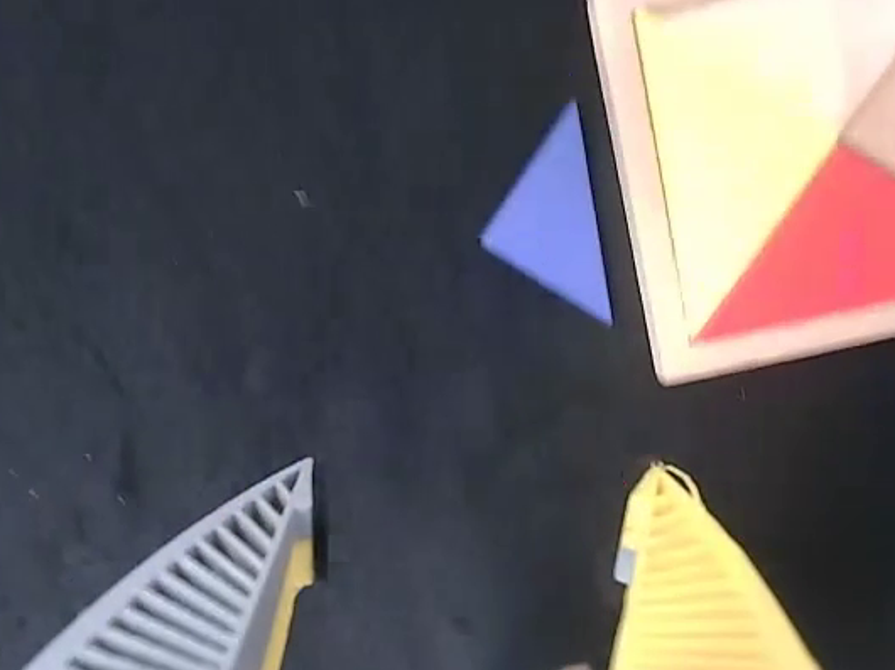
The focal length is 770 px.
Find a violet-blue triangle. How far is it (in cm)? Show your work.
Location: (559, 223)
Opposite edges: (483, 230), (595, 212)
Apparent span = sqrt((595 - 483)^2 + (230 - 212)^2) = 113 px
Real span: about 3.3 cm
Depth = focal length * real span / apparent span = 770 * 3.3 / 113 = 22.5 cm
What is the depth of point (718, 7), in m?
0.212
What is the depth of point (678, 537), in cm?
11.0
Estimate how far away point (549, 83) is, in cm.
22.3
